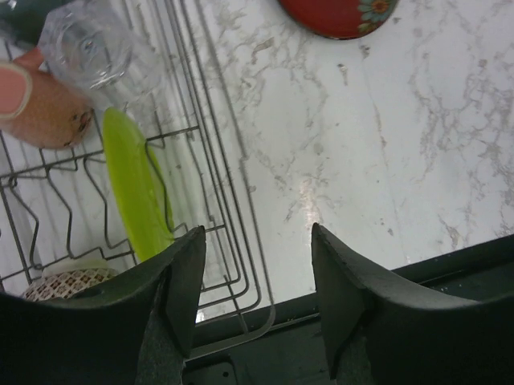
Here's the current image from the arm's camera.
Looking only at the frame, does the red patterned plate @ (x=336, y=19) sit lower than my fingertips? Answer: no
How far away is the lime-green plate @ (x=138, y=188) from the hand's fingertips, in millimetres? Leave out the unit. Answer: 118
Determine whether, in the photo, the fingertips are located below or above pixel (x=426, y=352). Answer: above
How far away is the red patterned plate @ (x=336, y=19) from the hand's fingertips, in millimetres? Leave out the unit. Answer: 321
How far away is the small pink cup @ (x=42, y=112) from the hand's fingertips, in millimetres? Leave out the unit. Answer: 209
